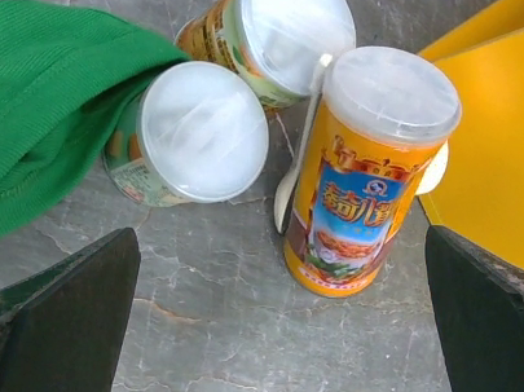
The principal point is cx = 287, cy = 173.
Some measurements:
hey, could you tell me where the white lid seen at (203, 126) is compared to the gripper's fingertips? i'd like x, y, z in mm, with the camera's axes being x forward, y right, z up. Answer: [89, -37, 42]
